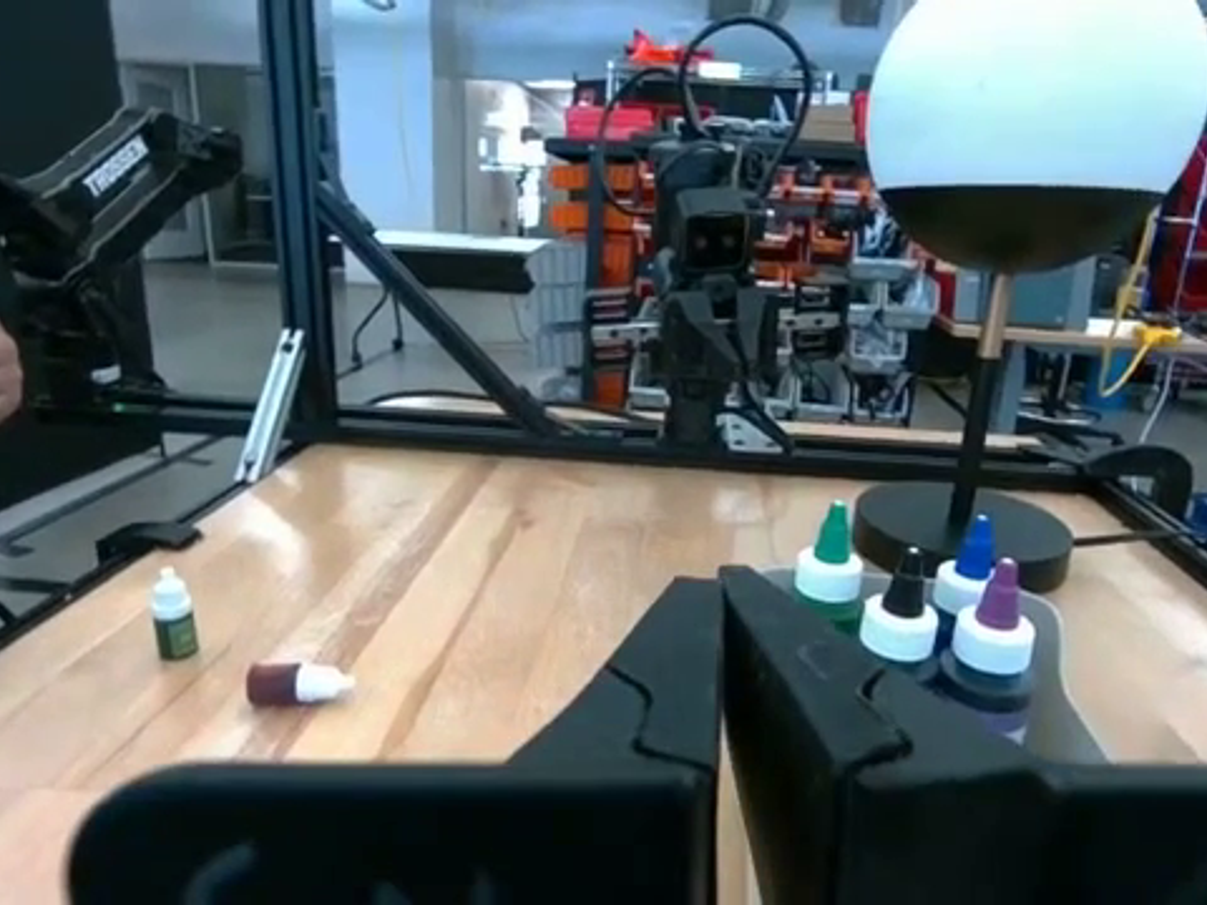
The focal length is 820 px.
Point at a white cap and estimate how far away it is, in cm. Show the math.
Location: (898, 639)
Edge pixels: (861, 621), (934, 640)
Size in pixels = √((934 − 861)² + (640 − 621)²) = 75 px
Physical size ≈ 2.7 cm
Depth = focal length × physical size / size in pixels = 820 × 2.7 / 75 = 29.5 cm
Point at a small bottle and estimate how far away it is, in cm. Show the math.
Location: (172, 602)
Edge pixels: (166, 566), (179, 659)
Size in pixels = √((179 − 166)² + (659 − 566)²) = 94 px
Physical size ≈ 4.9 cm
Depth = focal length × physical size / size in pixels = 820 × 4.9 / 94 = 42.7 cm
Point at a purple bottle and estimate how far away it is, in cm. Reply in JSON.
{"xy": [981, 682], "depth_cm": 30.0}
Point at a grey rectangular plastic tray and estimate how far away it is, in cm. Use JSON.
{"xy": [1062, 740], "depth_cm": 32.5}
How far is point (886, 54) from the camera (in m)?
0.522
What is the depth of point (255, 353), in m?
3.575
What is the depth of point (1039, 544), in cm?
54.7
